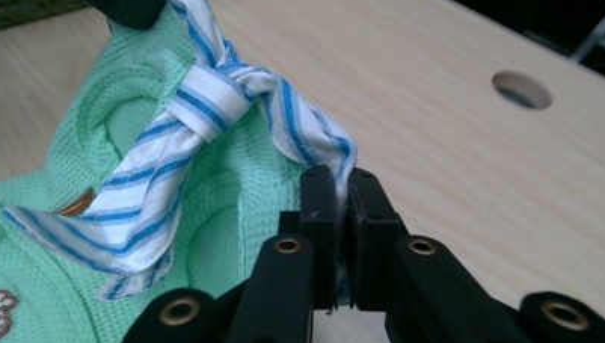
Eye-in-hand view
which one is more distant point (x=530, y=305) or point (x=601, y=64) point (x=601, y=64)
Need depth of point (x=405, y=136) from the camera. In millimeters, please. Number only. 225
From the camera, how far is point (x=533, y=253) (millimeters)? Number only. 182
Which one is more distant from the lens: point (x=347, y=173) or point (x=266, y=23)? point (x=266, y=23)
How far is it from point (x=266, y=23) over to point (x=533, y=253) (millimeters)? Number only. 263
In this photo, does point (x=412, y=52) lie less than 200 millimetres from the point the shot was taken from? No
